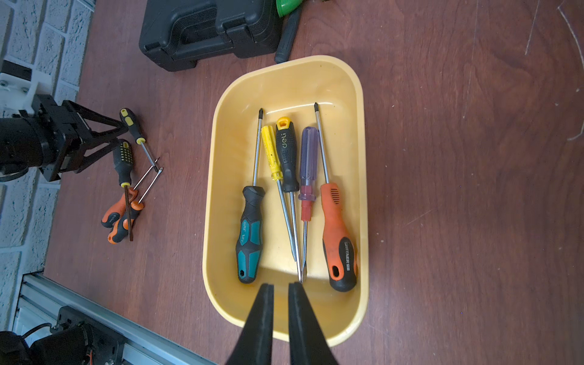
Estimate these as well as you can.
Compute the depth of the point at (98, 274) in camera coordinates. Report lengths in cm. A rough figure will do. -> Somewhere near 38 cm.
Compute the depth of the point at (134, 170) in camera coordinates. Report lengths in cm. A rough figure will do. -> Somewhere near 39 cm.
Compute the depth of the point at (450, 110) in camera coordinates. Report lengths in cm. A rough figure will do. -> Somewhere near 21 cm.
